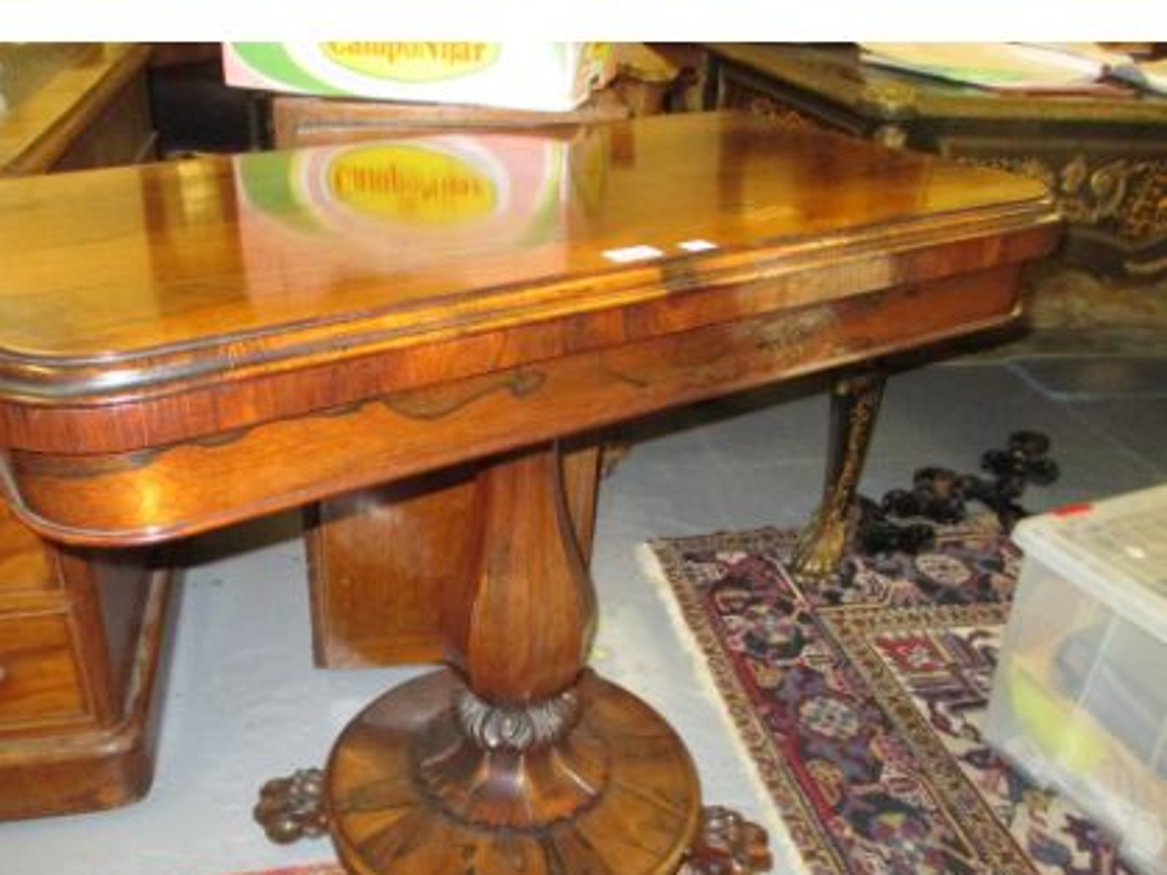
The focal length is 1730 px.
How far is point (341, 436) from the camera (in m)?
1.31
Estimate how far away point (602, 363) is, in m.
1.40
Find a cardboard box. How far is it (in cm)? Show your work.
Pixel: (427, 71)
Opposite edges: (224, 65), (611, 76)
Span in pixels = √((611 - 224)² + (76 - 65)²) = 387 px
Actual span ≈ 41.9 cm
Distance = focal length × actual span / span in pixels = 1730 × 41.9 / 387 = 187.3 cm
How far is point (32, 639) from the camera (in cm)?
197.9
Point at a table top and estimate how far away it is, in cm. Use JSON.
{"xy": [399, 249], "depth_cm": 140.4}
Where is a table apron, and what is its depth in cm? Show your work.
Pixel: (474, 416)
Opposite edges: (23, 516), (1017, 291)
Span in pixels = √((1017 - 23)² + (516 - 291)²) = 1019 px
Actual span ≈ 79.7 cm
Distance = focal length × actual span / span in pixels = 1730 × 79.7 / 1019 = 135.3 cm
